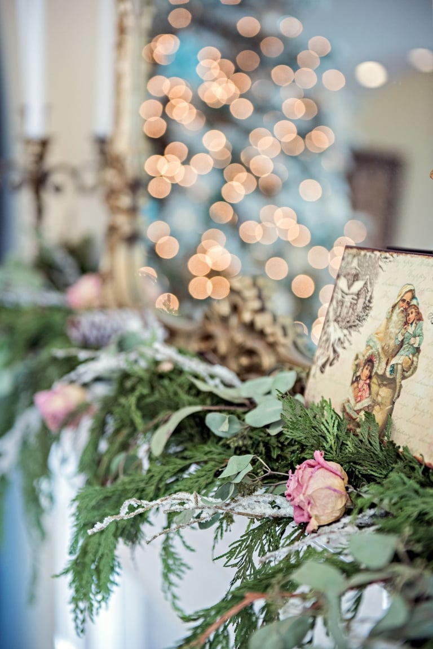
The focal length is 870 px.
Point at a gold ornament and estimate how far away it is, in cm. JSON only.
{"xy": [241, 332], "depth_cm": 77.6}
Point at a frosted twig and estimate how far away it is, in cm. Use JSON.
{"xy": [204, 507], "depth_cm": 53.9}
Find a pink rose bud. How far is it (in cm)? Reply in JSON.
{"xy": [317, 492], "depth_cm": 52.6}
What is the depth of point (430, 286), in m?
0.556
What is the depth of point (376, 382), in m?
0.577
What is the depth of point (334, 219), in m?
0.838
